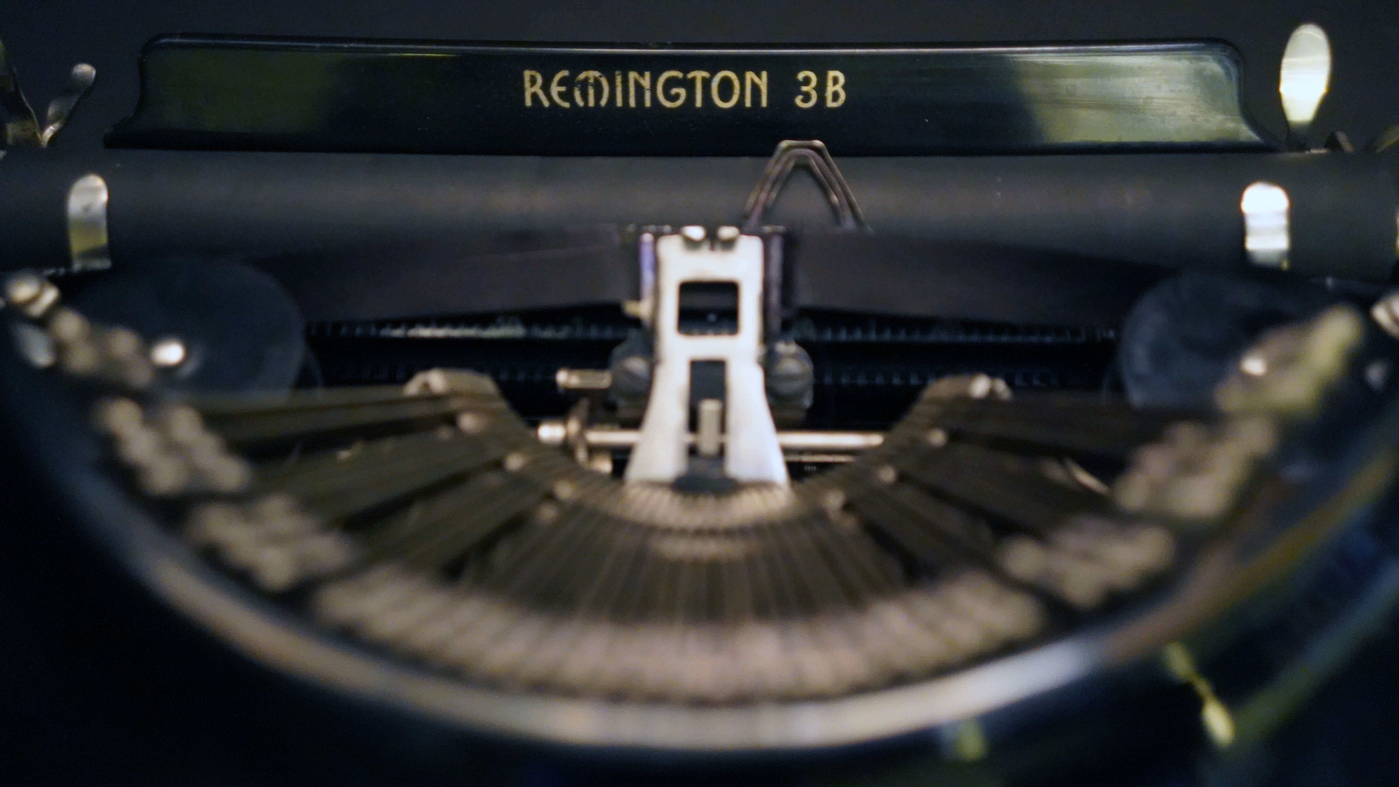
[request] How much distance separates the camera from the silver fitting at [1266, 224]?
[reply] 25.2 cm
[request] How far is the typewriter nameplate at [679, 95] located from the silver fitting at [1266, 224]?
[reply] 11.0 cm
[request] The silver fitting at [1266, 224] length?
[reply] 1.6 cm
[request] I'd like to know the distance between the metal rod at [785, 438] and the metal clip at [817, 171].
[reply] 6.0 cm
